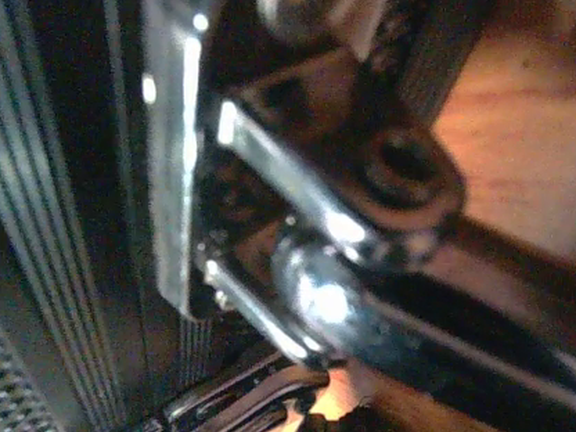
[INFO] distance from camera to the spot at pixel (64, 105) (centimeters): 4.4
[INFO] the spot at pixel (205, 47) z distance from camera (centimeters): 3.7
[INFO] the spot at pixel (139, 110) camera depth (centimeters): 4.7
